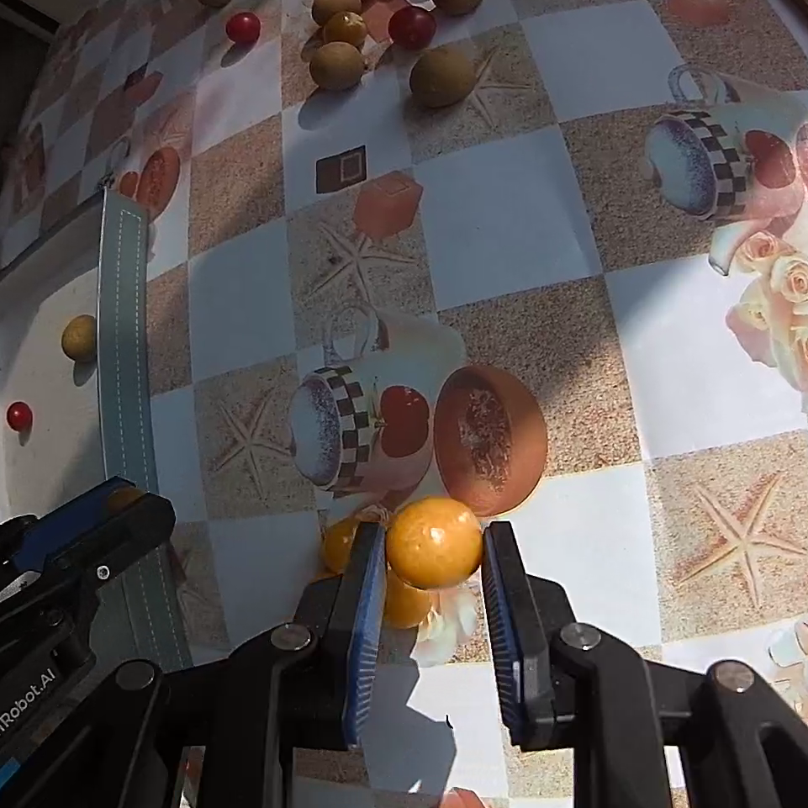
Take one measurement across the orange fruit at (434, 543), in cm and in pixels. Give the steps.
Physical size ~ 2.1 cm
Edge pixels: (434, 497), (434, 588)
Apparent size = 588 - 497 = 91 px
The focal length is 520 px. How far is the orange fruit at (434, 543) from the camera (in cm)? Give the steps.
Distance from the camera = focal length * physical size / apparent size = 520 * 2.1 / 91 = 12.0 cm
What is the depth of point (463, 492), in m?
0.184
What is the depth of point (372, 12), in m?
0.214
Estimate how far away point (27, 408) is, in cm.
27.7
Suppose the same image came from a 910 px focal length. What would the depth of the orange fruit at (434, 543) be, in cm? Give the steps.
Distance from the camera = focal length * physical size / apparent size = 910 * 2.1 / 91 = 21.0 cm
